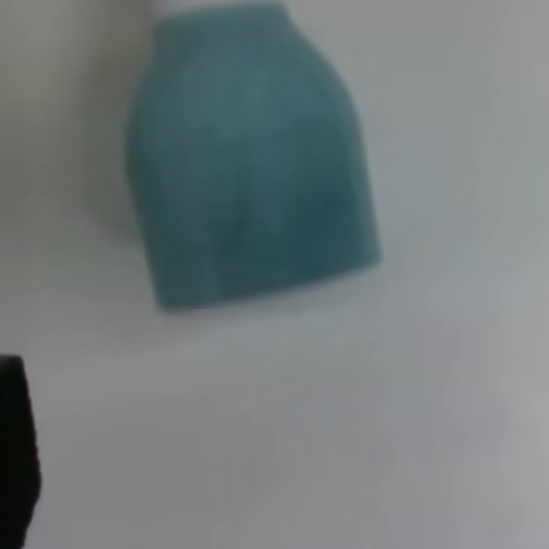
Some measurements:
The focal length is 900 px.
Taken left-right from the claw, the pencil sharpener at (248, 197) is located 4 cm left.
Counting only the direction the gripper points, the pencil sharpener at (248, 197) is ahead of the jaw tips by 10 cm.
